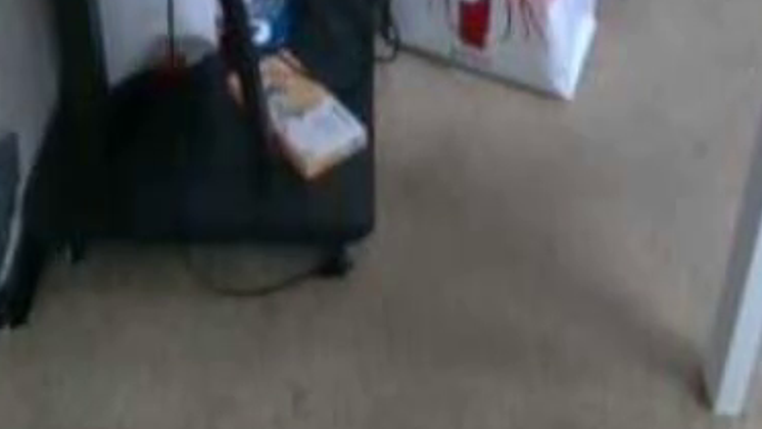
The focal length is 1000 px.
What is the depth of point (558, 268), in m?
1.22
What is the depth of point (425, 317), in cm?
116.3
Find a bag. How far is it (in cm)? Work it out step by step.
Location: (499, 7)
Edges: (395, 17), (595, 17)
Apparent span = 595 - 395 = 200 px
True span ≈ 30.0 cm
Distance = focal length × true span / apparent span = 1000 × 30.0 / 200 = 150.0 cm
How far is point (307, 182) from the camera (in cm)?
120.7
